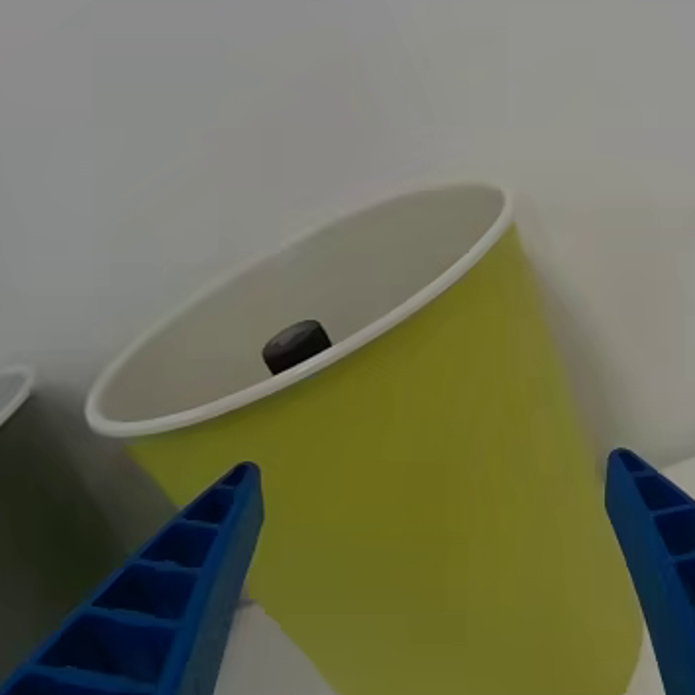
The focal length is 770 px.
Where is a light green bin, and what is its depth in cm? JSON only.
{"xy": [448, 548], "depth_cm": 29.2}
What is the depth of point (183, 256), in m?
0.448
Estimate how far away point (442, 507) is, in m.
0.286
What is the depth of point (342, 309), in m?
0.431
